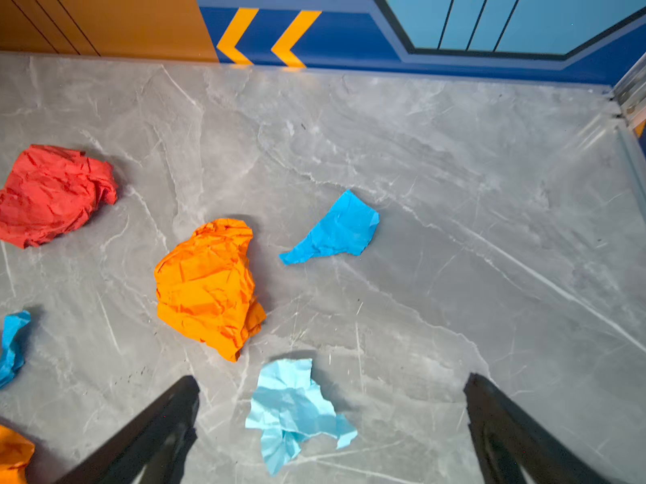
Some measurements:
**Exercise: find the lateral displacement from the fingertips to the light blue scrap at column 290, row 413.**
left by 2.8 cm

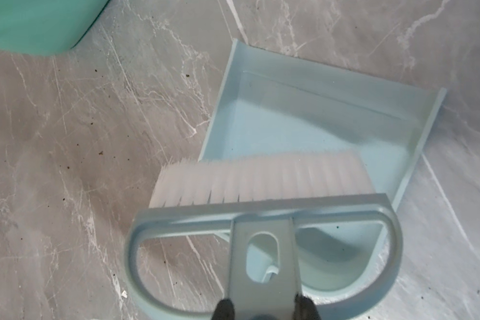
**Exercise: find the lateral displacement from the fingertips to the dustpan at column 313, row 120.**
right by 3.2 cm

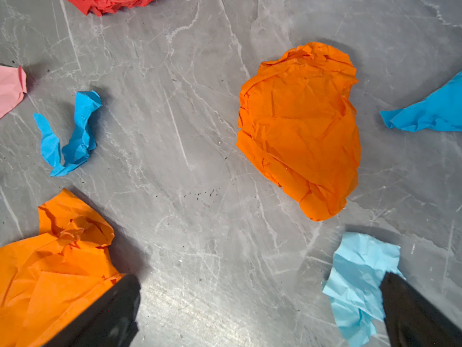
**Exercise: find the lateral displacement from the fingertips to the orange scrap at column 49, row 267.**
left by 15.0 cm

